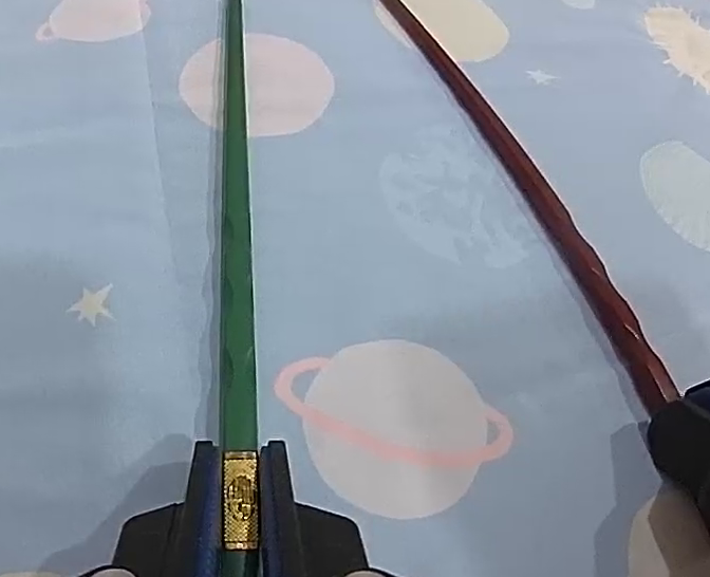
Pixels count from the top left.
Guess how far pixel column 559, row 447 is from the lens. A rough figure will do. 6 inches
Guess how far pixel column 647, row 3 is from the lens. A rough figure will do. 11 inches
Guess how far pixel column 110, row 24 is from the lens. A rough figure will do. 8 inches
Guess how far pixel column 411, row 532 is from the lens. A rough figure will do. 5 inches
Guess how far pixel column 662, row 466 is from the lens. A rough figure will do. 6 inches
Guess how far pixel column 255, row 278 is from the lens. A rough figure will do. 6 inches
